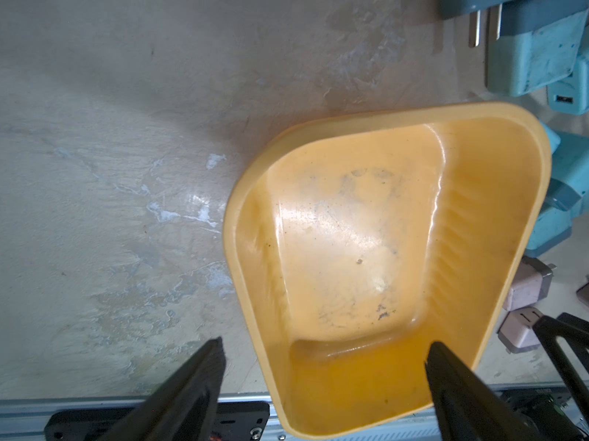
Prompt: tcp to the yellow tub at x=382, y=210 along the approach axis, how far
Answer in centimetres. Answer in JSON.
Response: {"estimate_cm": 10.8}

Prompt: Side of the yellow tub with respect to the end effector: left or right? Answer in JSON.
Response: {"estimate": "right"}

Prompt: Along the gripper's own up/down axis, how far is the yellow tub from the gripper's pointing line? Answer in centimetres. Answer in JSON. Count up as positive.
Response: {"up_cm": 0.6}

